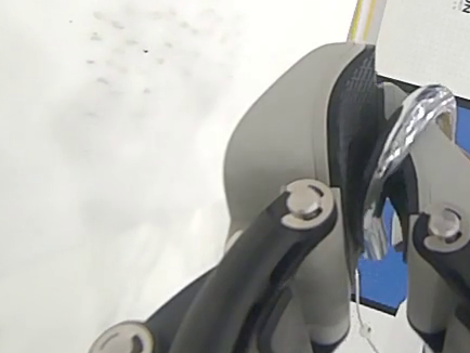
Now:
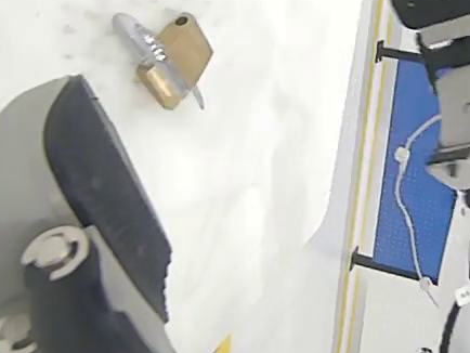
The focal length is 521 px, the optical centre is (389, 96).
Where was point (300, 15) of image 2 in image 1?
[296, 37]
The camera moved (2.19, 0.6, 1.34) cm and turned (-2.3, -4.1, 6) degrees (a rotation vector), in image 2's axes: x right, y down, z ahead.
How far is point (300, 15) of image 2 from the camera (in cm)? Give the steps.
Match in image 1: (296, 37)
Lens distortion: small
Without the rotation = (296, 37) rotated by (2.3, 4.1, -6) degrees = (327, 25)
Disparity in x = 327 - 300 = 27 px
Pixels from centre = 327 - 389 = -62 px
Depth = (focal length * move right - pixels from centre * move ahead) / disparity = (521 * 2.19 - (-62) * 1.34) / 27 = (1140.99 - (-83.08)) / 27 = 1224.07 / 27 = 45.3 cm
